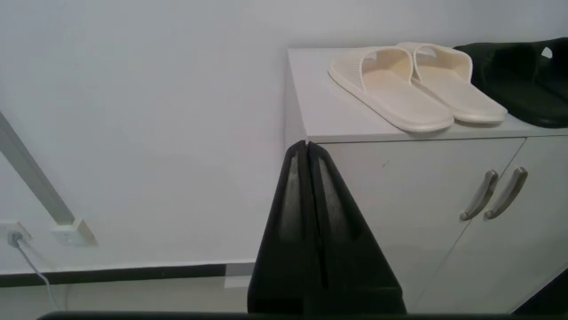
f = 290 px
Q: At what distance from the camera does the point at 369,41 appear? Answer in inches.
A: 23
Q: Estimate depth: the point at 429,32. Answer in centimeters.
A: 59
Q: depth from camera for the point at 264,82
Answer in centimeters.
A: 61
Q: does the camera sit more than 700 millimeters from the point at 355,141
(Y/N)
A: N
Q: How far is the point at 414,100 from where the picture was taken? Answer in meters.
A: 0.37
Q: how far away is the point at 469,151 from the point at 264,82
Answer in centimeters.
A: 40
